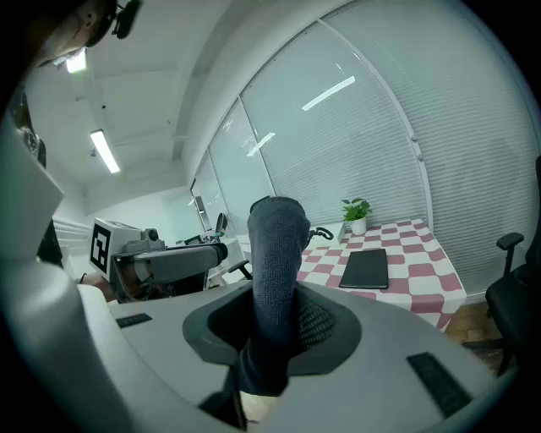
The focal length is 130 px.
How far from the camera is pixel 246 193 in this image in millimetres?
1510

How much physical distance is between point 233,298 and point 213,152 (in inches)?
88.38

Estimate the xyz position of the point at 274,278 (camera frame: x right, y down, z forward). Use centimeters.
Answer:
(0.2, 4.2, 8.0)

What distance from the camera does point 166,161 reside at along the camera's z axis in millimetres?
3057

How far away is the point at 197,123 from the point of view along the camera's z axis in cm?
189.7

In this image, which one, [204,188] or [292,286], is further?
[204,188]

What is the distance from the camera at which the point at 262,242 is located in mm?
95

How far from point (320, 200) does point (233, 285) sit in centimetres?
94.9

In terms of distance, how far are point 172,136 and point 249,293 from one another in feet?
12.07

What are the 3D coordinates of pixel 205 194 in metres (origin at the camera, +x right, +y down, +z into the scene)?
(-1.382, -0.469, 2.493)

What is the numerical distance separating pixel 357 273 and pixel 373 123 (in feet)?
2.69

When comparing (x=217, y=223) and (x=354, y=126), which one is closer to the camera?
(x=354, y=126)

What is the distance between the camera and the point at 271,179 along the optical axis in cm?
119.7

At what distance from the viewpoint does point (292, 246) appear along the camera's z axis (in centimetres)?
9.0

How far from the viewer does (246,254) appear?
1660 millimetres

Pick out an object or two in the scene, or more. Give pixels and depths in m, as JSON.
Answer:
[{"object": "notebook", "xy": [367, 267], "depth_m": 0.365}, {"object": "cloth", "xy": [276, 278], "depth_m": 0.080}]

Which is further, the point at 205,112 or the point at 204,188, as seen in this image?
the point at 204,188

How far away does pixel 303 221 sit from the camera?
10.1 centimetres
